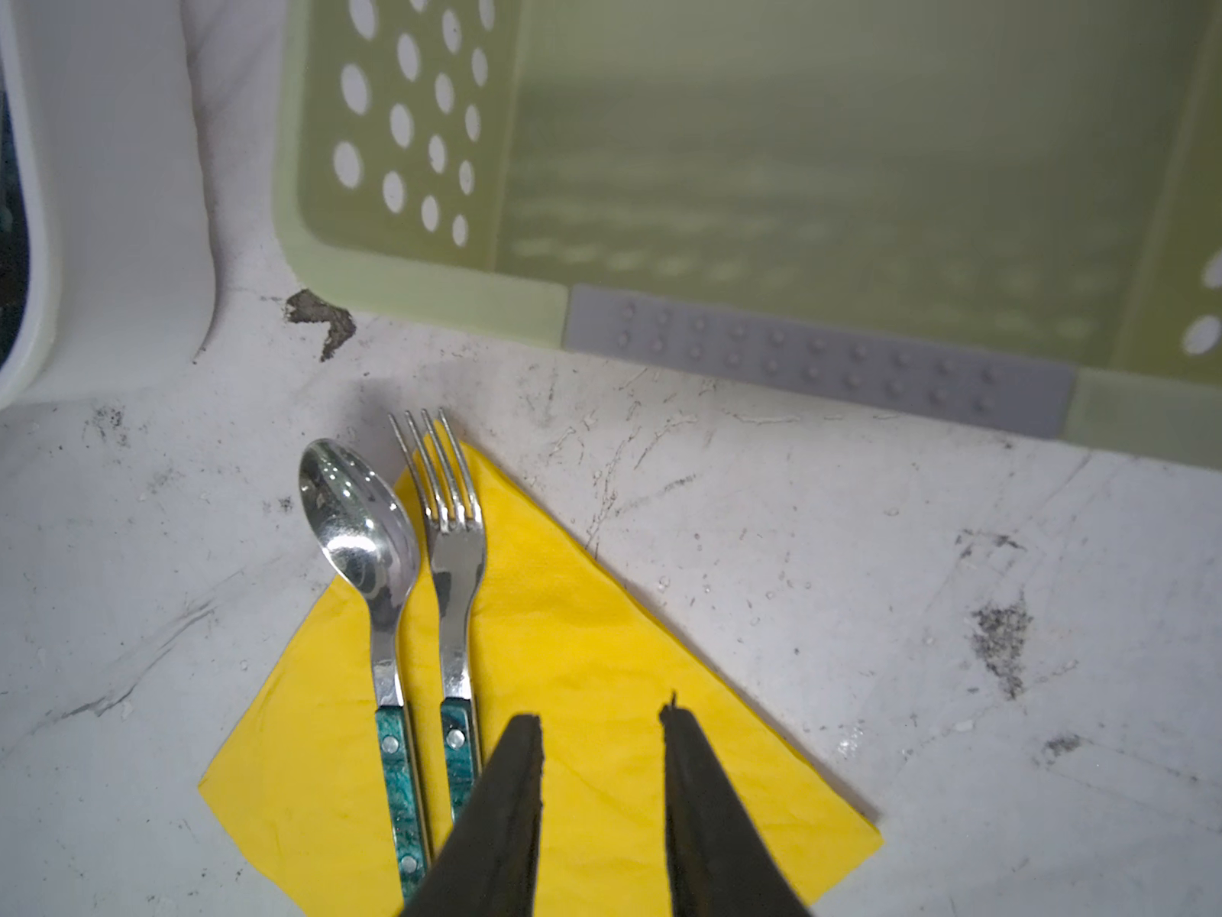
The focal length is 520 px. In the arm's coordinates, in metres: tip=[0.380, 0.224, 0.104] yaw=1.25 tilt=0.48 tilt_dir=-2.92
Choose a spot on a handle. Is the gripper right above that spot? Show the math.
Handle: at (392, 724)
Where the gripper would land: (654, 583)
Offset right in the image ≈ -0.097 m
Offset up in the image ≈ -0.054 m
Image right, in the arm's axes = (cos(yaw), sin(yaw)) = (cos(1.25), sin(1.25)) = (0.315, 0.949)
Image up, in the arm's axes = (-sin(yaw), cos(yaw)) = (-0.949, 0.315)
Move = offset right × image right + offset up × image up = -0.097 × (0.315, 0.949) + (-0.054) × (-0.949, 0.315) = (0.021, -0.109) m
Goal = tip + move = (0.380, 0.224) + (0.021, -0.109) = (0.401, 0.115) m
Length of the move = √(0.021² + (-0.109)²) = 0.111 m
Lined up (within 0.02 m)? 0.111 ≥ 0.02, so no
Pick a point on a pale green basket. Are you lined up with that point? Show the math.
Pale green basket: at (994, 212)
Where the gripper would land: (654, 583)
Offset right in the image ≈ 0.096 m
Offset up in the image ≈ 0.109 m
Image right, in the arm's axes = (cos(yaw), sin(yaw)) = (cos(1.25), sin(1.25)) = (0.315, 0.949)
Image up, in the arm's axes = (-sin(yaw), cos(yaw)) = (-0.949, 0.315)
Move = offset right × image right + offset up × image up = 0.096 × (0.315, 0.949) + 0.109 × (-0.949, 0.315) = (-0.073, 0.125) m
Goal = tip + move = (0.380, 0.224) + (-0.073, 0.125) = (0.307, 0.349) m
Length of the move = √((-0.073)² + 0.125²) = 0.145 m
Lined up (within 0.02 m)? 0.145 ≥ 0.02, so no
